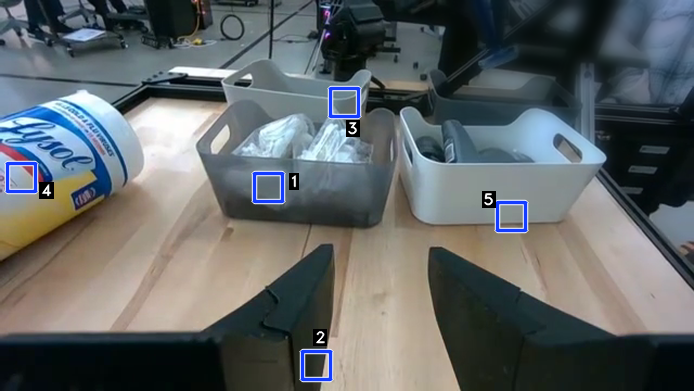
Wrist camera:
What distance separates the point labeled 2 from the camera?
~0.081 meters
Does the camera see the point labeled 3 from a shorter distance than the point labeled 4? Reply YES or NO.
NO
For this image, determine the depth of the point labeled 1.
~0.348 meters
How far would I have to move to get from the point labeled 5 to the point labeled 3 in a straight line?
~0.241 meters
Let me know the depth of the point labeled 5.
~0.376 meters
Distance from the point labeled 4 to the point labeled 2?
~0.342 meters
